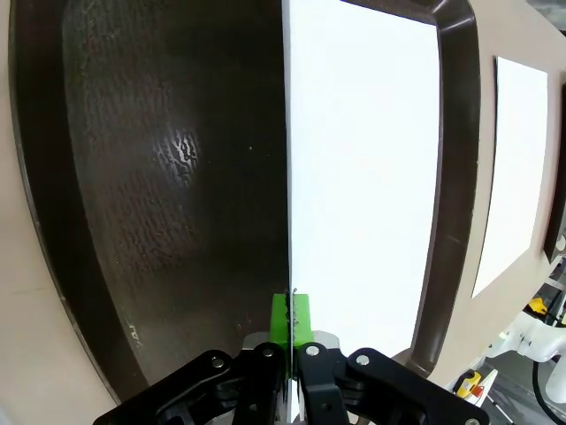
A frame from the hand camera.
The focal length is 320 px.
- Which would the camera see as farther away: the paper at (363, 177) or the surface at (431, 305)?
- The surface at (431, 305)
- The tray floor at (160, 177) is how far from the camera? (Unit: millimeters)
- Approximately 141 mm
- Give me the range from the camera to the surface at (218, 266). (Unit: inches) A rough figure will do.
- Approximately 7 in
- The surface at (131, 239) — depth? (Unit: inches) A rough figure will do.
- Approximately 6 in
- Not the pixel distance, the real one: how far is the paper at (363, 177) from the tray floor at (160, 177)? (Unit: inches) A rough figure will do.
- Approximately 5 in
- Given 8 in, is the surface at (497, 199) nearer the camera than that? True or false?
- False
